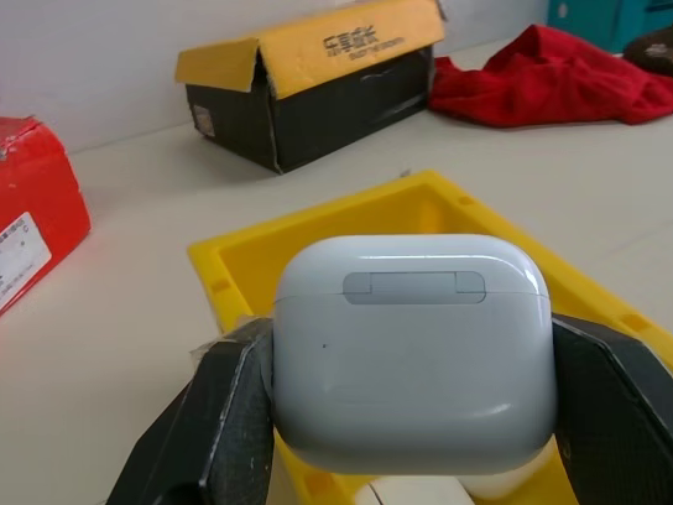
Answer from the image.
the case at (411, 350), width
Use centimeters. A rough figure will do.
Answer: 5 centimeters wide.
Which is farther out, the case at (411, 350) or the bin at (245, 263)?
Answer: The bin lies farther out.
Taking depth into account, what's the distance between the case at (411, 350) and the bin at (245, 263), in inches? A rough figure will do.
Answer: About 6 inches, straight-line.
